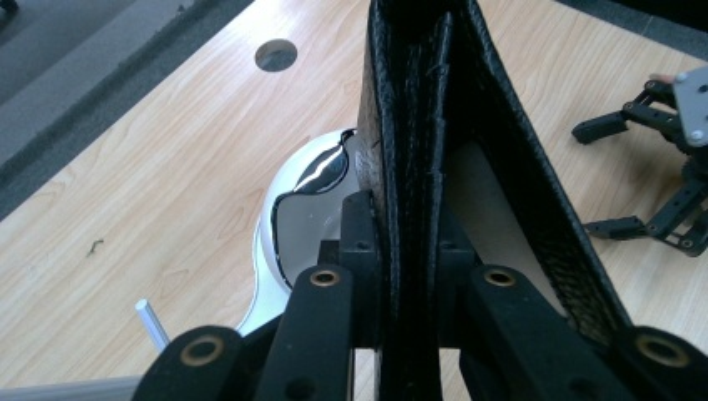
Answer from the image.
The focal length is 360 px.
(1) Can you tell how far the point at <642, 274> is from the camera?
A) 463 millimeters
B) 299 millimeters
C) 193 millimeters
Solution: B
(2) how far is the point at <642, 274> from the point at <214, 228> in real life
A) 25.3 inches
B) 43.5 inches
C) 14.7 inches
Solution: C
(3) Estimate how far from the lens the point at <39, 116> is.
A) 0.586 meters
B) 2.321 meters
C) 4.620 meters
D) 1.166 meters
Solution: D
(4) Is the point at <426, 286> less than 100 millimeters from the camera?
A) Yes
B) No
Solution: A
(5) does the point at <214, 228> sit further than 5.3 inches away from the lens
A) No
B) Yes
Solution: B
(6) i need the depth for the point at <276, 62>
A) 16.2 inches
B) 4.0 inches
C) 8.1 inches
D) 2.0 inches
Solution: A
